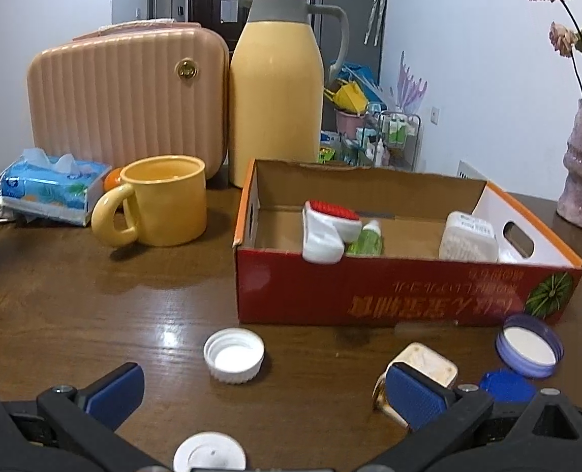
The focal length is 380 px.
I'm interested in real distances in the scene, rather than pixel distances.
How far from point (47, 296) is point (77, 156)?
27.9 centimetres

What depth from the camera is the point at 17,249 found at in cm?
37.4

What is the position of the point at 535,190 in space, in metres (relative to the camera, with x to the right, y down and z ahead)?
(0.789, -0.164, 1.037)

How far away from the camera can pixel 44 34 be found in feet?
6.874

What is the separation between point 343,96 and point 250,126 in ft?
7.625

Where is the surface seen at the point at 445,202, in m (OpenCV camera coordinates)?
(0.213, -0.050, 0.495)

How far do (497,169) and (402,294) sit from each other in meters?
1.241

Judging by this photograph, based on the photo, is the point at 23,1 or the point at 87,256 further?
the point at 23,1

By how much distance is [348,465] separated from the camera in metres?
0.190

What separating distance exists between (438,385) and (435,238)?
384 mm

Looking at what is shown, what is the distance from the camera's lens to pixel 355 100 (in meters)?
2.572

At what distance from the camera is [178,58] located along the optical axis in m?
0.454

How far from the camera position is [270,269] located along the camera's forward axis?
0.268m

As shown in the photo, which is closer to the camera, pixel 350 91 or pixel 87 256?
pixel 87 256

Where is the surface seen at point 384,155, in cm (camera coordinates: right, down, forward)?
(53.3, -46.6, 210.7)

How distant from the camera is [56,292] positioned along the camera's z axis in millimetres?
312

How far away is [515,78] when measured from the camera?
1.106 meters

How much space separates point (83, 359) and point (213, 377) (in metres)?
0.103

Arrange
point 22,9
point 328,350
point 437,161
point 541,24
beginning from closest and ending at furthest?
point 328,350, point 541,24, point 437,161, point 22,9

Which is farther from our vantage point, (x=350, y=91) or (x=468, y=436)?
(x=350, y=91)

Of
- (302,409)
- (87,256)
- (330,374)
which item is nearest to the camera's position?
(302,409)

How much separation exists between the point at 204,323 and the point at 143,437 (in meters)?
0.116

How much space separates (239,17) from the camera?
4.019m
